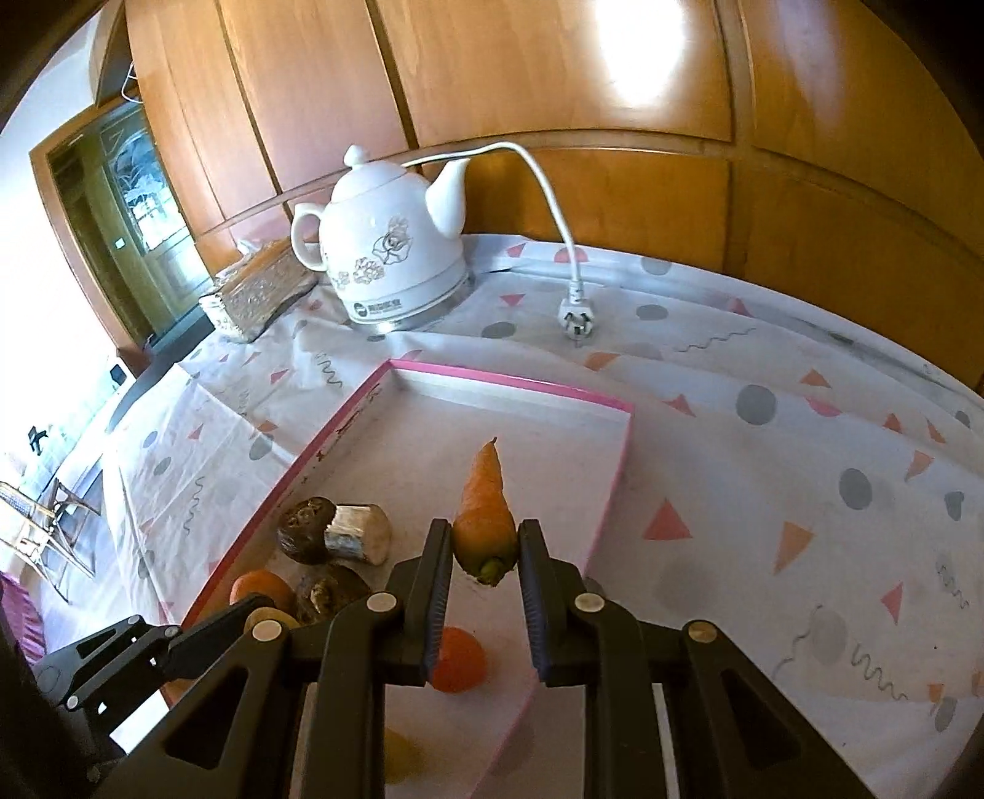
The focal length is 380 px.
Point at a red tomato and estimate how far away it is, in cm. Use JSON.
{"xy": [459, 670], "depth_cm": 13.5}
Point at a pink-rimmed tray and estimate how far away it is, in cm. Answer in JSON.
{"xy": [404, 439], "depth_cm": 26.1}
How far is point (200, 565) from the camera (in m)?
0.220
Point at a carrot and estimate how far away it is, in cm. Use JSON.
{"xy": [483, 531], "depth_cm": 11.1}
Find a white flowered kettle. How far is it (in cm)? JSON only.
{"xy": [387, 247], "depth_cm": 31.3}
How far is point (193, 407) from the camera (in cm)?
39.4
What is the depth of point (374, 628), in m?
0.069
